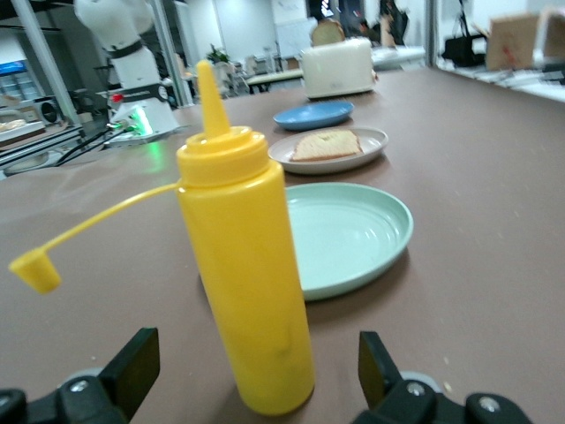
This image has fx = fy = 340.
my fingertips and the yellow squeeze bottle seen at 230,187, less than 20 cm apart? Yes
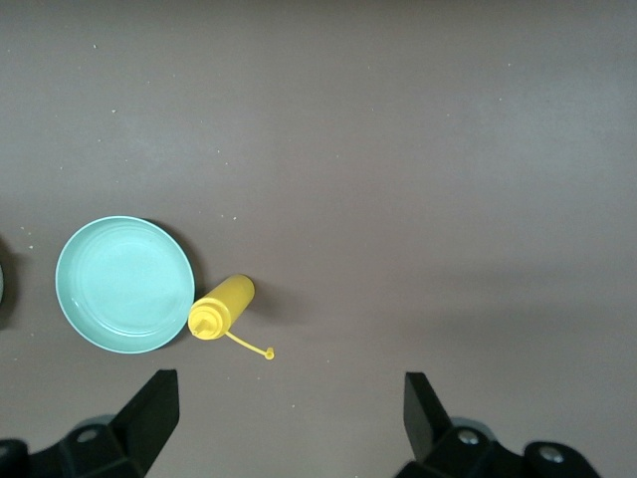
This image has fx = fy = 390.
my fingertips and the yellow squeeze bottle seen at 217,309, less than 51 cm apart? Yes
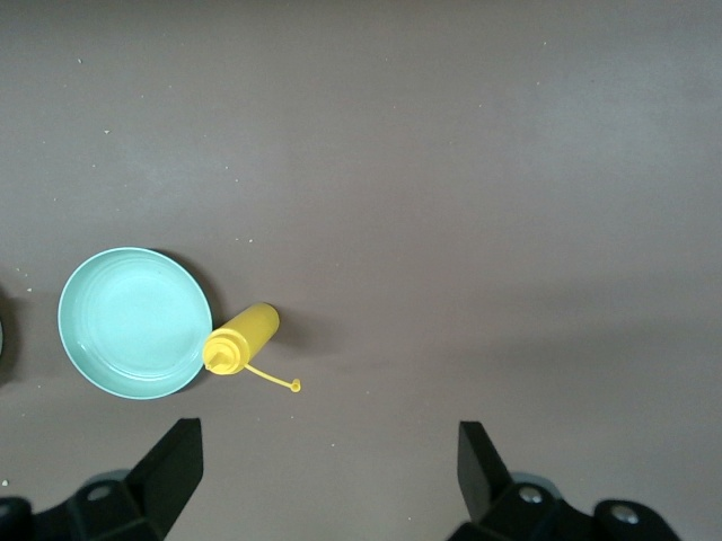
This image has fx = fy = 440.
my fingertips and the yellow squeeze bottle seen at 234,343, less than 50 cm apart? Yes
